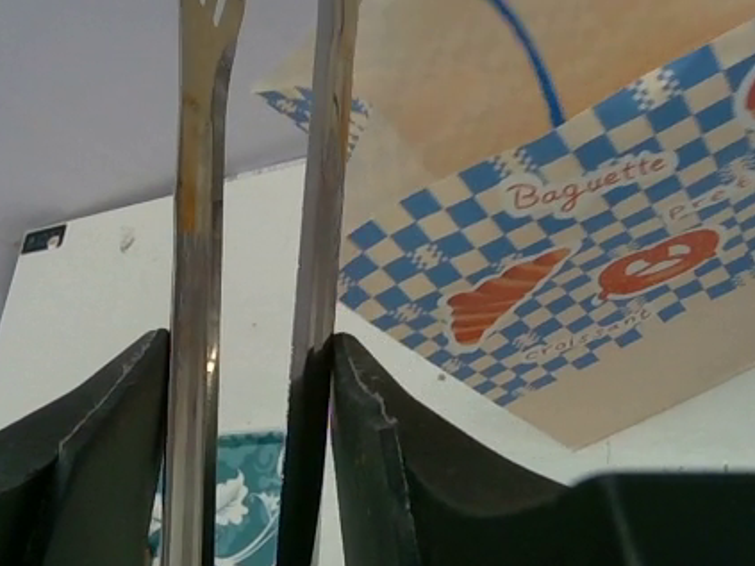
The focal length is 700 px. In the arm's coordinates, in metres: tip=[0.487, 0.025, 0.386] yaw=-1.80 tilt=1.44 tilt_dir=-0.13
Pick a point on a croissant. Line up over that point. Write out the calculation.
Croissant: pixel (477, 309)
Spot straight below the gripper: (674, 544)
Error right in the image: about -0.011 m
Error up in the image: about 0.071 m
Image right, in the arm's axes = (cos(yaw), sin(yaw)) = (cos(-1.80), sin(-1.80)) = (-0.227, -0.974)
Image up, in the arm's axes = (-sin(yaw), cos(yaw)) = (0.974, -0.227)
Move = error right * image right + error up * image up = -0.011 * (-0.227, -0.974) + 0.071 * (0.974, -0.227) = (0.072, -0.005) m
New position = tip + move = (0.487, 0.025) + (0.072, -0.005) = (0.559, 0.020) m
Distance to move = sqrt(0.072^2 + (-0.005)^2) = 0.072 m
Lined up already (within 0.02 m)? 0.072 >= 0.02, so no
